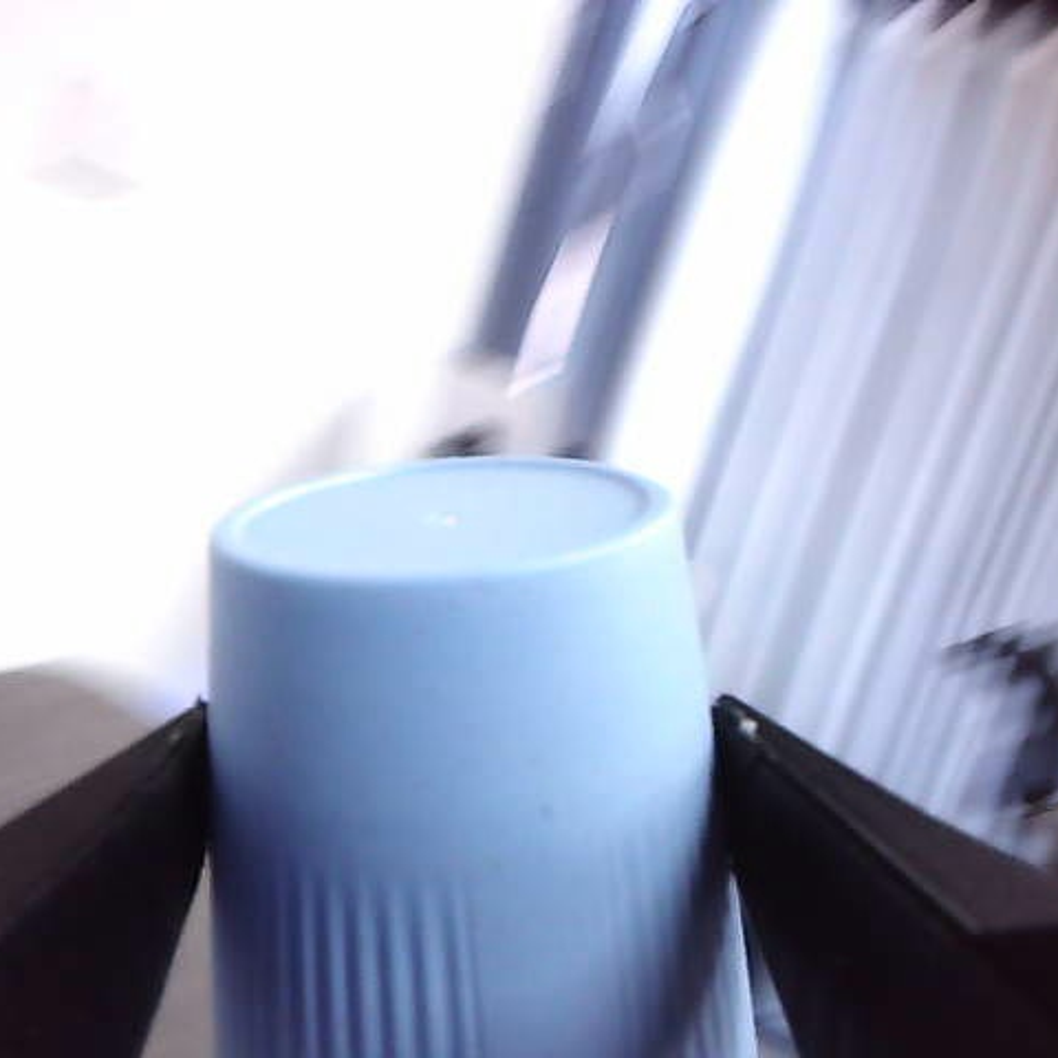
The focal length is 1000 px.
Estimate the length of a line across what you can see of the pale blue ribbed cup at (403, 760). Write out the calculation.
True size: about 5.8 cm
Endpoints: (213, 765), (713, 753)
Size in pixels = sqrt((713 - 213)^2 + (765 - 753)^2) = 500 px
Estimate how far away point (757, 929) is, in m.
0.116
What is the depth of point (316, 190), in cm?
100.9
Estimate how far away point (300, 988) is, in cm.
10.4
